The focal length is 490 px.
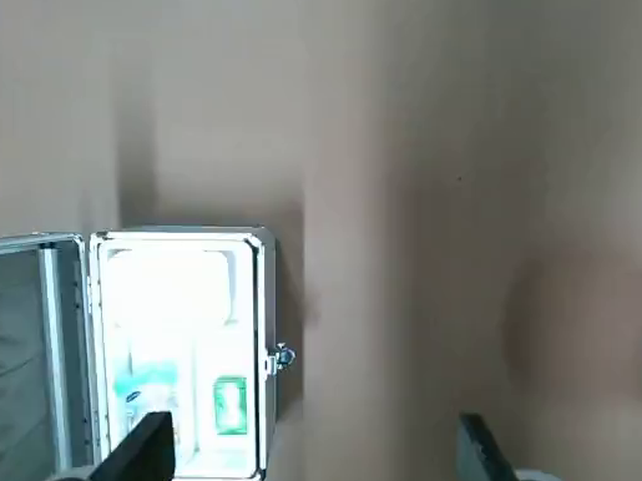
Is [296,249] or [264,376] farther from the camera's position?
[296,249]

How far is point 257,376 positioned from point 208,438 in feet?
0.323

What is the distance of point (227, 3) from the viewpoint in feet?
1.804

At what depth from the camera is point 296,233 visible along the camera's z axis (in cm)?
57.2

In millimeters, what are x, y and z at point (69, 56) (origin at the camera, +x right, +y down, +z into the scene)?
(-279, -204, 557)

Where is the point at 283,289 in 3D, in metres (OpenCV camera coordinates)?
(-0.044, 0.059, 0.578)

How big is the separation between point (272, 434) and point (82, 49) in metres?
0.482

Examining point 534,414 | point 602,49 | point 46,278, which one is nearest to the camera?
point 46,278

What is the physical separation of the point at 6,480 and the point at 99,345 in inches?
5.06

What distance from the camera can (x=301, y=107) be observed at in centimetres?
55.9

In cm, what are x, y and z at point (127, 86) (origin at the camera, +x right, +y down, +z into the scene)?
(-21.6, -17.2, 55.9)

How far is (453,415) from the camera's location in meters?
0.590

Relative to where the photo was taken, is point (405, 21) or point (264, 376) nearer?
point (264, 376)

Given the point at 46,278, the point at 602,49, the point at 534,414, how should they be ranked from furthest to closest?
1. the point at 534,414
2. the point at 602,49
3. the point at 46,278

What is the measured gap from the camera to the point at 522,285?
57.4cm

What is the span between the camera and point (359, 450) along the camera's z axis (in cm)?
59.5

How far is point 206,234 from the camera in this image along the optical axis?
0.463 m

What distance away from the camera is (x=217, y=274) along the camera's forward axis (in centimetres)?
46.8

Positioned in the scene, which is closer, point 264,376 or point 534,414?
point 264,376

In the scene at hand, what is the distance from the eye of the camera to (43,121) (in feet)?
1.848

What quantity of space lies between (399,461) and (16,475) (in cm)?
41.2

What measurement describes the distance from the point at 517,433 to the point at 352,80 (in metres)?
0.479

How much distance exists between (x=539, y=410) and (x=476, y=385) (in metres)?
0.089
